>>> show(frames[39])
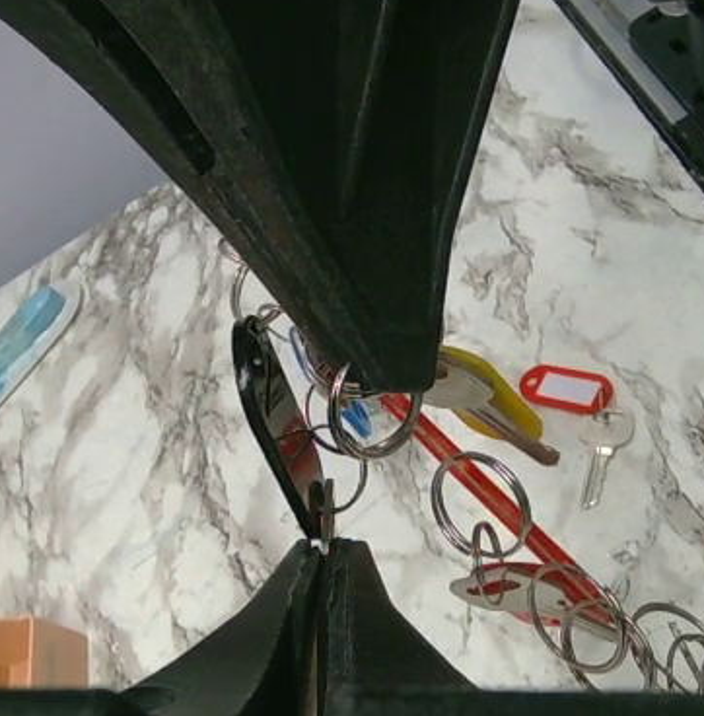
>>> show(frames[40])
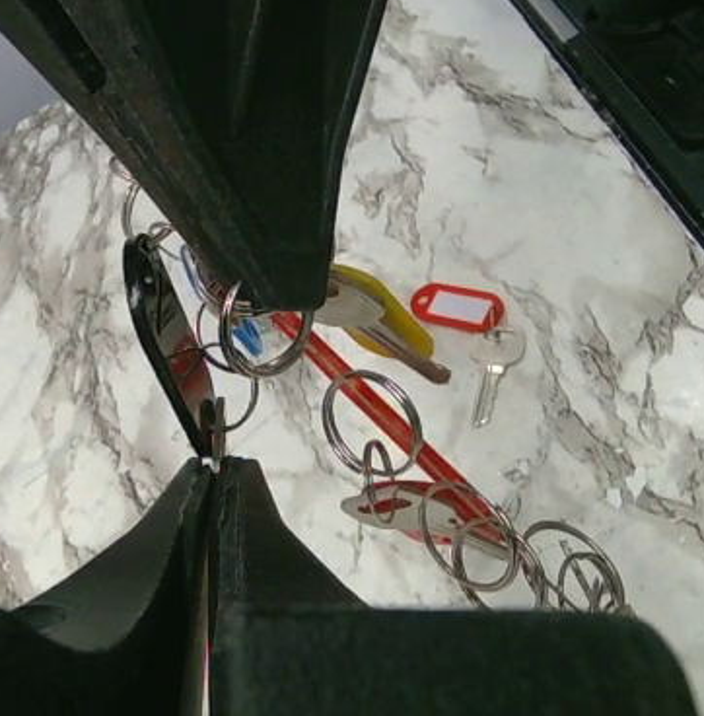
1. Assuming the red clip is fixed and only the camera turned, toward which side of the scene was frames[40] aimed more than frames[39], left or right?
right
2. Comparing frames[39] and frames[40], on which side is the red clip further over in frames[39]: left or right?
right
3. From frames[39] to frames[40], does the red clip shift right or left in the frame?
left
